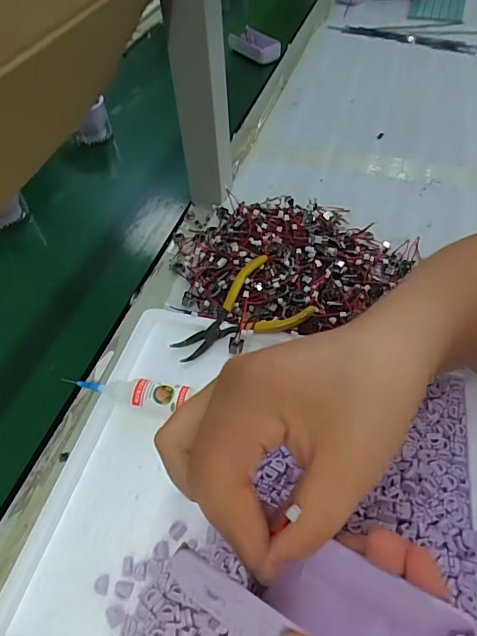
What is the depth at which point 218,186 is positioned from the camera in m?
0.480

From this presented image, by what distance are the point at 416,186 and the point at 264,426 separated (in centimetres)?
45.6

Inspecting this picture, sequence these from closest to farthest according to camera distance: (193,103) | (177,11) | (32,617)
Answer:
(32,617) < (177,11) < (193,103)

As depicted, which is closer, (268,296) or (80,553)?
(80,553)

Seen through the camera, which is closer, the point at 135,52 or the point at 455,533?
the point at 455,533

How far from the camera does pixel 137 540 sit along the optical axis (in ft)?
0.906

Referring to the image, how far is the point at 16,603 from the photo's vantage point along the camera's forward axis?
0.842ft

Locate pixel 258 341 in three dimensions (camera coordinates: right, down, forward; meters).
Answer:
(0.017, 0.020, 0.364)

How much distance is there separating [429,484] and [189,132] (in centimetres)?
38.7

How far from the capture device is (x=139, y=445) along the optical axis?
31.0cm

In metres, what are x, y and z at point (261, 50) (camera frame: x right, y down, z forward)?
(0.040, -0.460, 0.752)

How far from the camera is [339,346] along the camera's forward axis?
0.577 ft

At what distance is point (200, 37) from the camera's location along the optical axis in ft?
1.208

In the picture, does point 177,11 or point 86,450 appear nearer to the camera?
point 86,450

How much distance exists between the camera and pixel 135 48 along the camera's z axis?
0.780m

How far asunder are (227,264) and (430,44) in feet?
2.180

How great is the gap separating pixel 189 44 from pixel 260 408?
1.144 feet

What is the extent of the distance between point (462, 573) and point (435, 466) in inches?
2.50

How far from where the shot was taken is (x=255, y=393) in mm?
158

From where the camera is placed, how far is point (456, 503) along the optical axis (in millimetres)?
275

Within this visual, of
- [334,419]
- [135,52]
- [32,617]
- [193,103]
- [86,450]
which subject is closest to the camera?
[334,419]

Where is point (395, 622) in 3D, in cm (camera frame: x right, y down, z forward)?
(6.1, 11.8, 16.9)

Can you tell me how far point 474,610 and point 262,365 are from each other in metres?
0.204
